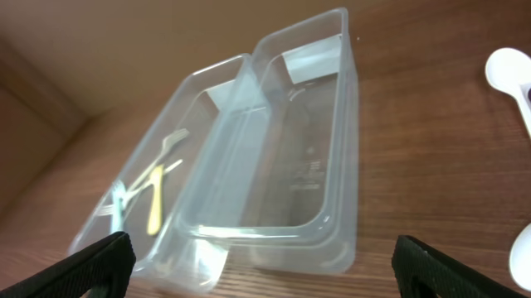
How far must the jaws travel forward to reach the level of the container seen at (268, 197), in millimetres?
about 193 millimetres
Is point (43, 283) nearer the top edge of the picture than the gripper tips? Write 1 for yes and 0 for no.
0
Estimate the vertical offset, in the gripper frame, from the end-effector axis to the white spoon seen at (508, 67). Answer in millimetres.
33 millimetres up
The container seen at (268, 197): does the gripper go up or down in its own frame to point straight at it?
down
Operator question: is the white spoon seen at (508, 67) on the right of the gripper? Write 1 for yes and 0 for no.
1
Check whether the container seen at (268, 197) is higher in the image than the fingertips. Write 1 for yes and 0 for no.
1
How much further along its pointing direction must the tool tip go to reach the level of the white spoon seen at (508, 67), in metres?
about 0.213 metres
